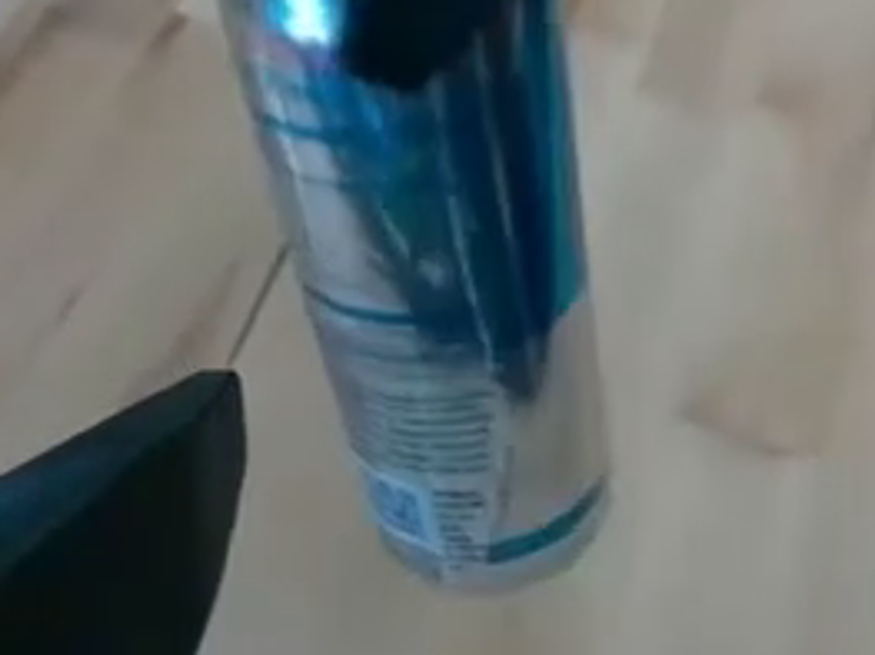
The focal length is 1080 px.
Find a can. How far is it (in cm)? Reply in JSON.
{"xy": [417, 174], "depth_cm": 15.0}
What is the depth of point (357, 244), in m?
0.159
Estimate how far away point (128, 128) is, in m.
0.376
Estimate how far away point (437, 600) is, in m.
0.291
